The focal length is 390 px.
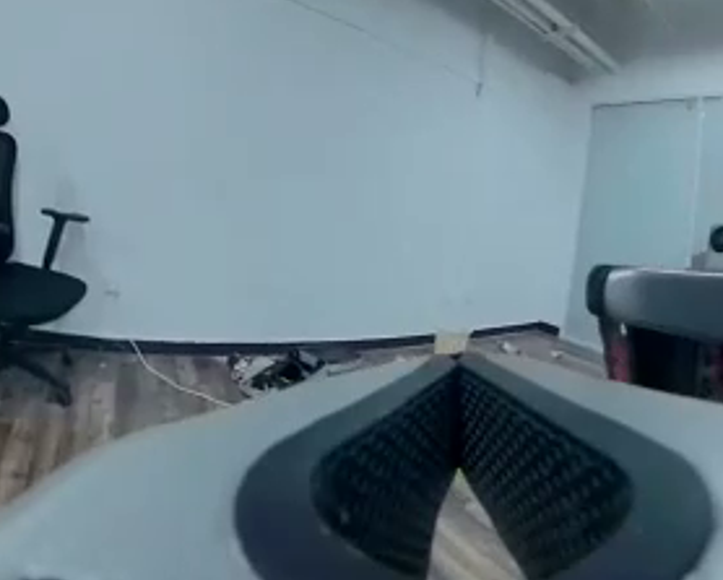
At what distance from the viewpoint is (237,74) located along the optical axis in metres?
1.974

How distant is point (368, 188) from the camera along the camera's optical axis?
2.526 m

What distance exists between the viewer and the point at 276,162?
2220mm

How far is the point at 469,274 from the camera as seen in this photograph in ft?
10.213

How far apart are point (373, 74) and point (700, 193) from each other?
2703mm

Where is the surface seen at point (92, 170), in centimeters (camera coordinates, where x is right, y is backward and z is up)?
(-136.8, -180.6, 50.4)

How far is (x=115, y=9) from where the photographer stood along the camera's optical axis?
1.588 m

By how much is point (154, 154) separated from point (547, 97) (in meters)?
3.300

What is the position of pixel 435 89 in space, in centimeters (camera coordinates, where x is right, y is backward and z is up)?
(51.0, -257.5, 143.8)

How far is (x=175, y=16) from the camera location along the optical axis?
5.676 ft

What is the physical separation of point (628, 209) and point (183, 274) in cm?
340.0

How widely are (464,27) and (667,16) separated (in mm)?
2017

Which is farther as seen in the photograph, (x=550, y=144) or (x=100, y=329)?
(x=550, y=144)

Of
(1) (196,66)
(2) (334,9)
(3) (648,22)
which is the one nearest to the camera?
(1) (196,66)

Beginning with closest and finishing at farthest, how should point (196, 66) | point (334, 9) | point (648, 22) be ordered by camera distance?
point (196, 66)
point (334, 9)
point (648, 22)

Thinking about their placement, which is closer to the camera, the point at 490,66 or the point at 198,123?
the point at 198,123

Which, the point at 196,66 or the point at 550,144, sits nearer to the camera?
the point at 196,66

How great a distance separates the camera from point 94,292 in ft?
6.501

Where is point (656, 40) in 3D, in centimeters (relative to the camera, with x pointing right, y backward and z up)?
(267.3, -245.1, 214.8)

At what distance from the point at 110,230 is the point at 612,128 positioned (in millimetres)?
3946

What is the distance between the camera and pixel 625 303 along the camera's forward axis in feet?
0.516

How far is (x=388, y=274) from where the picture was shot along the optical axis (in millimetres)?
2762

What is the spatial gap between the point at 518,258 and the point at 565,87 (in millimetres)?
1859
